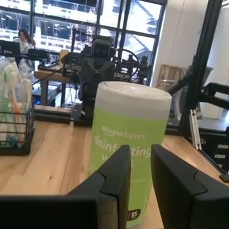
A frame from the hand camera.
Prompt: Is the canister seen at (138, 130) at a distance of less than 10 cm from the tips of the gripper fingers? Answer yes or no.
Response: no

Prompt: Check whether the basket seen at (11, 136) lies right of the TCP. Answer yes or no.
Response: no

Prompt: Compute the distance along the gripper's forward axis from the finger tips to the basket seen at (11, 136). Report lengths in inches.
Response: 12.7

